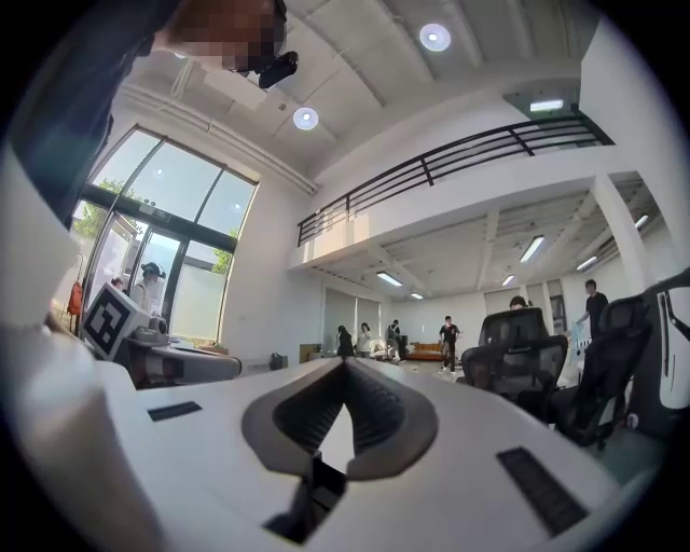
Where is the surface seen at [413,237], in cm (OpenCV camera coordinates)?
(118.0, -69.6, 273.0)

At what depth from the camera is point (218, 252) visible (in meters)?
2.76

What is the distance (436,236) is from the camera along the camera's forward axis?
2.64m

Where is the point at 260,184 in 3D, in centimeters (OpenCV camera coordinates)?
(-216.6, -229.4, 344.9)

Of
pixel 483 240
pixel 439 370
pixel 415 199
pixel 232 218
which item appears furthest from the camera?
pixel 439 370

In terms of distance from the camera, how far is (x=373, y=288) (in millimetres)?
6246

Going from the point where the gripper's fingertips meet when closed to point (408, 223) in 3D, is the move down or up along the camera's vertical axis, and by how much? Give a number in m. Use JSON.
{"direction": "up", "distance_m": 0.740}

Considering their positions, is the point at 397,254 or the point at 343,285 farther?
the point at 343,285

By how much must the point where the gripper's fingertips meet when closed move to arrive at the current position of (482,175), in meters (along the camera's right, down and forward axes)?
(1.629, -1.273, 1.310)

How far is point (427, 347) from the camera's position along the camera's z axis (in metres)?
5.69

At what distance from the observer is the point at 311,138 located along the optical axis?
150.76 inches

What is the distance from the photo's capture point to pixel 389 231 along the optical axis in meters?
2.14

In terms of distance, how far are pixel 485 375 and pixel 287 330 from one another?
3.63m

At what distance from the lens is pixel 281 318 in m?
3.42

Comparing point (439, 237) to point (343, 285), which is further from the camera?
point (343, 285)

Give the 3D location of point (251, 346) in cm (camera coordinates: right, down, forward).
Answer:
(-187.7, 137.6, 277.8)

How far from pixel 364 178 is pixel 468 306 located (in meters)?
5.53

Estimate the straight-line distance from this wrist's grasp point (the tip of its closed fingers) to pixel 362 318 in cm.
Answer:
609.9

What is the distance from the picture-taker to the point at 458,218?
1.81 metres

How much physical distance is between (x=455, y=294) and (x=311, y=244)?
555.5 centimetres

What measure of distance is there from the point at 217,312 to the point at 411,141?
514.2 cm

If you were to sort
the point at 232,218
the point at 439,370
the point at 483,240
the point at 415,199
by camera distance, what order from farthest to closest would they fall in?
the point at 439,370, the point at 232,218, the point at 483,240, the point at 415,199

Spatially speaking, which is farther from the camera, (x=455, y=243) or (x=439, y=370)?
(x=439, y=370)

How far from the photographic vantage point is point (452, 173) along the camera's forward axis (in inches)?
74.96

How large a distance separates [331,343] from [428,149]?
5.19 metres

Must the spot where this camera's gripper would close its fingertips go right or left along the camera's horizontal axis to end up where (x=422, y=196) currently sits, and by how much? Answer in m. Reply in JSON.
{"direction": "right", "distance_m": 0.994}

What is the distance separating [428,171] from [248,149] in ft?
13.28
